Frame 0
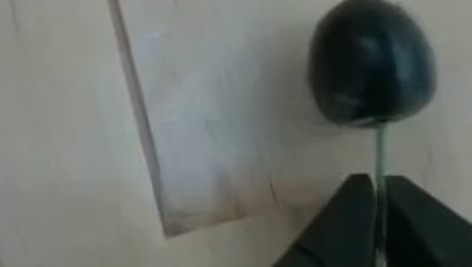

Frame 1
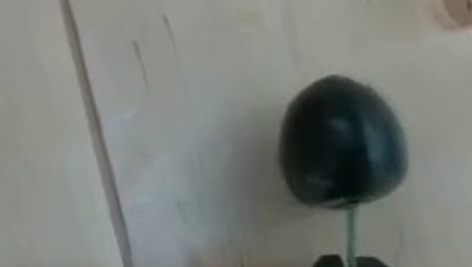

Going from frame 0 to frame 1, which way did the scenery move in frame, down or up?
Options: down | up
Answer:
down
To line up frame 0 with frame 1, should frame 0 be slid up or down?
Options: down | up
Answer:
down
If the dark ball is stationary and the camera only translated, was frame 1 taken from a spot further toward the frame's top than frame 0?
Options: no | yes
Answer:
yes
